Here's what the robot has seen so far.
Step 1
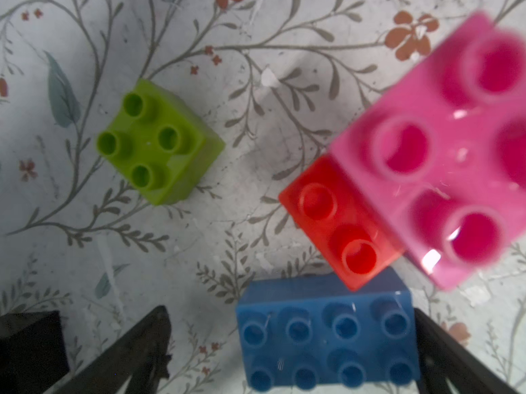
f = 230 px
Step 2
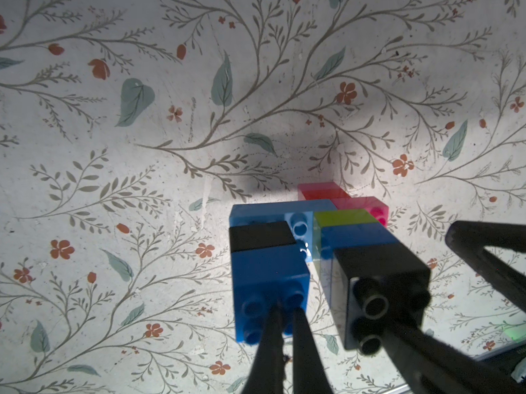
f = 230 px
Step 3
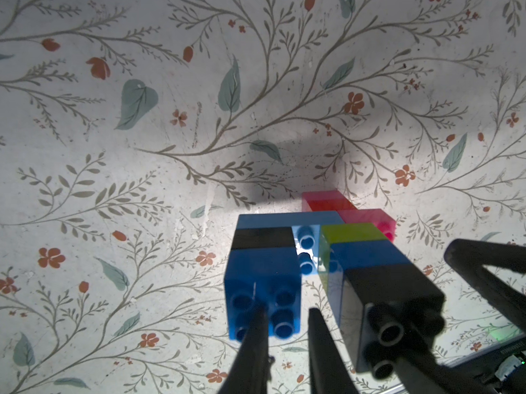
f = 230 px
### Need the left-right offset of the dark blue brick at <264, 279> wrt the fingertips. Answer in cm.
1.1 cm left

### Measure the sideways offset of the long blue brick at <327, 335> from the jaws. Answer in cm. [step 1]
1.2 cm right

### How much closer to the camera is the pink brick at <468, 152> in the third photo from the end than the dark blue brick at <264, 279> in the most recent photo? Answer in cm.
5.2 cm

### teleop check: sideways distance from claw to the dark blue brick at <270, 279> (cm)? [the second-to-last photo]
0.9 cm left

